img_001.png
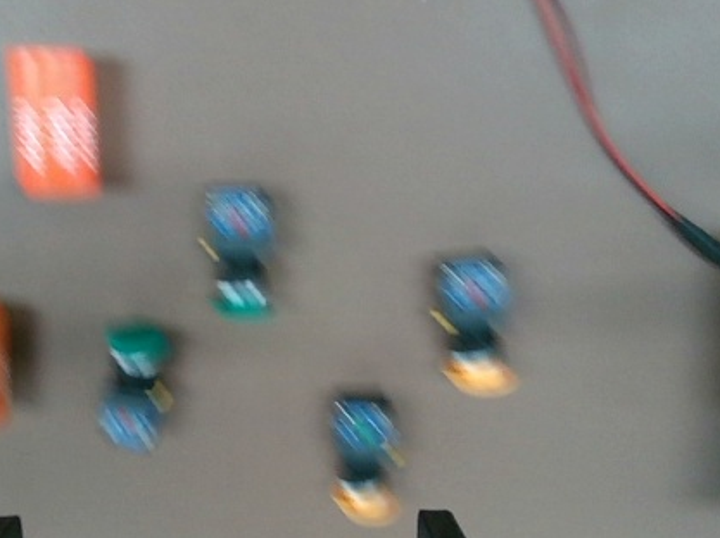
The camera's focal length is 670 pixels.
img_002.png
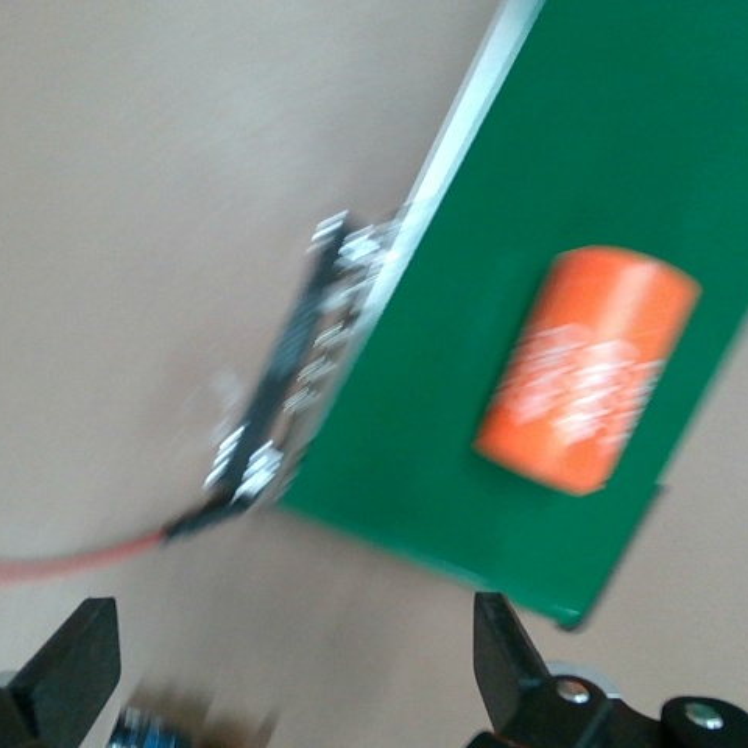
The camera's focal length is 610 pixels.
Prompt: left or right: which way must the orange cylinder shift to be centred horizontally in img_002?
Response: left

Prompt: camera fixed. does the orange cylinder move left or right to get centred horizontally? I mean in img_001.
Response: right

